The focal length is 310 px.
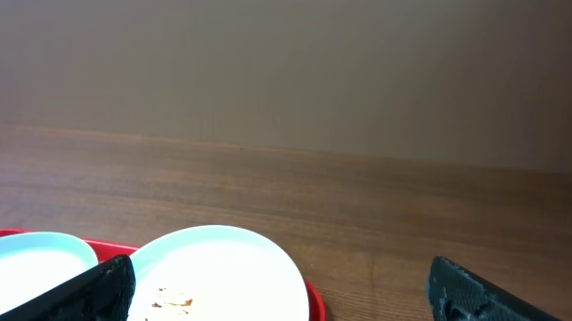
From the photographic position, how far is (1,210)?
15.86 inches

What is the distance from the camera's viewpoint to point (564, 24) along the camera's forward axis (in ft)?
1.612

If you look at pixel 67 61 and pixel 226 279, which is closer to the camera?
pixel 226 279

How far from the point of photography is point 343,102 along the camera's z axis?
587 mm

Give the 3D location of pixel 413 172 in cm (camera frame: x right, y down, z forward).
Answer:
(23.7, 2.3, 57.3)

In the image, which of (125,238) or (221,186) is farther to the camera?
(221,186)

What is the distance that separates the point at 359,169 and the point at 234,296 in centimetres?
35.8

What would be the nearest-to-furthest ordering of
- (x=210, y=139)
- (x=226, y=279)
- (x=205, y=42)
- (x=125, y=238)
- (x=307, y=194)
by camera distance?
(x=226, y=279)
(x=125, y=238)
(x=307, y=194)
(x=205, y=42)
(x=210, y=139)

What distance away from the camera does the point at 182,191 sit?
1.547 ft

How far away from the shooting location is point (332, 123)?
0.609 meters

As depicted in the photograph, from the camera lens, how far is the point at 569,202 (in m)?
0.506

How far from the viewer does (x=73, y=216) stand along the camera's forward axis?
15.81 inches

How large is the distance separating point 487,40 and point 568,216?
0.305 m

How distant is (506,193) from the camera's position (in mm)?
523

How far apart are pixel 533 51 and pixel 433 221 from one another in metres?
0.348

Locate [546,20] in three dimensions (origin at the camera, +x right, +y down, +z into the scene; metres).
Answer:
(0.417, -0.225, 0.491)

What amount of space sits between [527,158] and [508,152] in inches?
1.57

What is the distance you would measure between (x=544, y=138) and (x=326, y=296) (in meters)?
0.547

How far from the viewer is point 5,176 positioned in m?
0.479

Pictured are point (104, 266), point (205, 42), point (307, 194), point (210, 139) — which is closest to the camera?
point (104, 266)

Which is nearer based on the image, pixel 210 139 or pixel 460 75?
pixel 460 75

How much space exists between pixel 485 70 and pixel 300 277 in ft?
1.633

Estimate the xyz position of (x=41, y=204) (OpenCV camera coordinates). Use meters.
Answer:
(-0.342, 0.062, 0.419)
